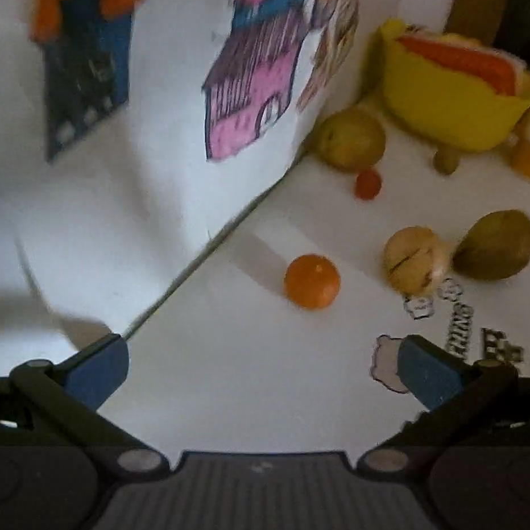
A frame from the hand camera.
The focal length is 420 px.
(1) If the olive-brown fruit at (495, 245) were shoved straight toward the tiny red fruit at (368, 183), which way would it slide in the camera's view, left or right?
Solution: Left
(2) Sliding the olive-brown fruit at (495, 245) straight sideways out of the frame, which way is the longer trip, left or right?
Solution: Left
